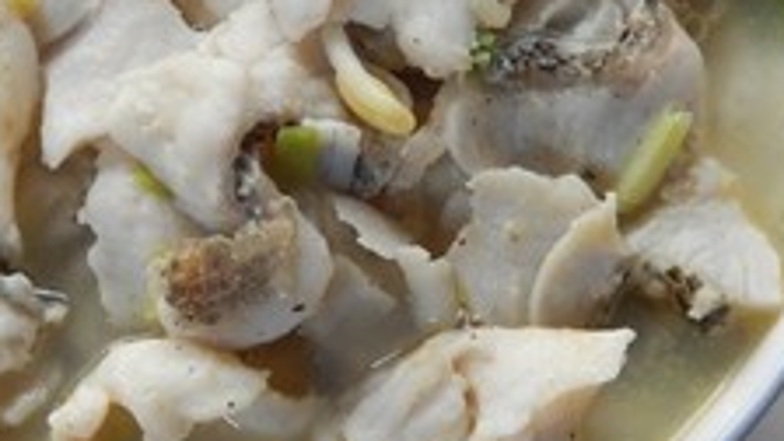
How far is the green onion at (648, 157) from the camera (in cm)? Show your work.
Edge pixels: (684, 110), (618, 215)
True span ≈ 2.2 cm
Span in the image = sqrt((684 - 618)^2 + (215 - 110)^2) = 124 px
Focal length ≈ 1260 px
Distance = focal length * true span / span in the image = 1260 * 2.2 / 124 = 22.4 cm
